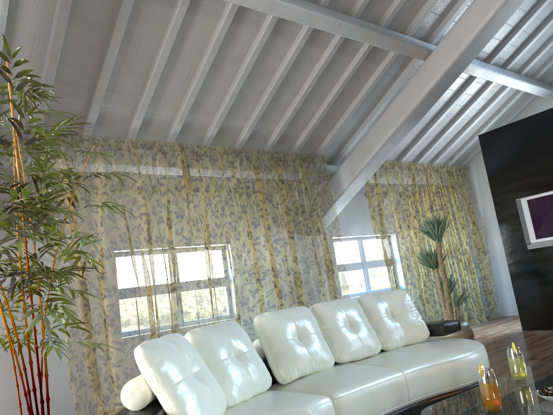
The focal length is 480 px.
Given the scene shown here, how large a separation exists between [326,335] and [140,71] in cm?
280

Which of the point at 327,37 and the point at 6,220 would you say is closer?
the point at 6,220

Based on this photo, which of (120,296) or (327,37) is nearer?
(327,37)

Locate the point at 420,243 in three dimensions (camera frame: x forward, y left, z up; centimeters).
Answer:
(1776, -534, -133)

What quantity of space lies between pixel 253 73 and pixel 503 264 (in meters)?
5.56

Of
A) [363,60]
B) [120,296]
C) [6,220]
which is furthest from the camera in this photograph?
[120,296]

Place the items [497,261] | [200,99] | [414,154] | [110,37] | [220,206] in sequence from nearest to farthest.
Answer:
[110,37], [200,99], [414,154], [497,261], [220,206]

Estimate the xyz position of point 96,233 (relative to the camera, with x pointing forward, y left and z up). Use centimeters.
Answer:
(983, 368, -53)

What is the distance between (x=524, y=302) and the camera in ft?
19.8

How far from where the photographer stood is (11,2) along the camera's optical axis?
337 cm

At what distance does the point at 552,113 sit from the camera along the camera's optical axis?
5.76m

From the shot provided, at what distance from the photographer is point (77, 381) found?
8.62 meters

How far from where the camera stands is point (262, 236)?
1035cm

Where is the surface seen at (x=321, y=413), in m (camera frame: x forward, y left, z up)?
(2.31, -0.21, -0.99)

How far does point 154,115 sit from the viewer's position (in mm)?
4725

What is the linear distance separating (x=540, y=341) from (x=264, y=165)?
6.96 m

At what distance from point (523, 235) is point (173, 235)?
6.66 m

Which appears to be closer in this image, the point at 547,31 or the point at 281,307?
the point at 547,31

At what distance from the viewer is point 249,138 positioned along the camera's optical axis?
559 centimetres

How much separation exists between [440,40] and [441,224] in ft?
7.03

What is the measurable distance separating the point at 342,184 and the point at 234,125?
1773 mm

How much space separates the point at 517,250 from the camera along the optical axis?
6099 mm

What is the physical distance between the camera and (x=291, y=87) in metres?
5.20
